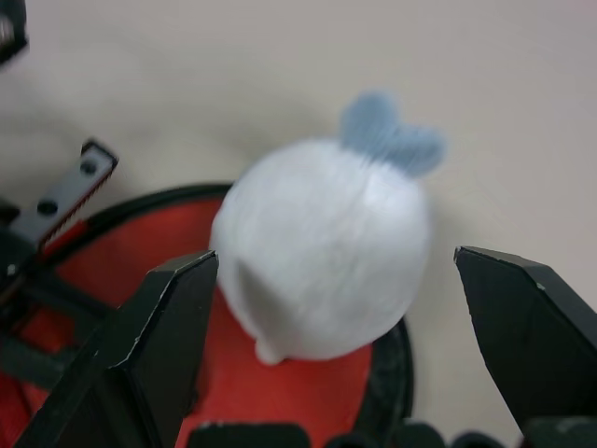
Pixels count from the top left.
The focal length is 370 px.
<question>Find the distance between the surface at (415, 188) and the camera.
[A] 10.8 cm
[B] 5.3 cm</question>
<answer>[A]</answer>
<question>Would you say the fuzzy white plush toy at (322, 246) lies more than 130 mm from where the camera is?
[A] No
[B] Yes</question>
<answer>[A]</answer>
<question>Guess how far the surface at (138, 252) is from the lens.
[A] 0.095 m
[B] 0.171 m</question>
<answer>[B]</answer>
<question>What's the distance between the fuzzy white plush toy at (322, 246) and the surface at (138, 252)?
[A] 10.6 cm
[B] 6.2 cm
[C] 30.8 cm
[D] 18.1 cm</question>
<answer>[A]</answer>
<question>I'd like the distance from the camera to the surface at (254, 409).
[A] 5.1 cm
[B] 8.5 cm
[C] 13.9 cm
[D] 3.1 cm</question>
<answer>[C]</answer>
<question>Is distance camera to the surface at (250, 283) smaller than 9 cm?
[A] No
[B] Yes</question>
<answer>[A]</answer>
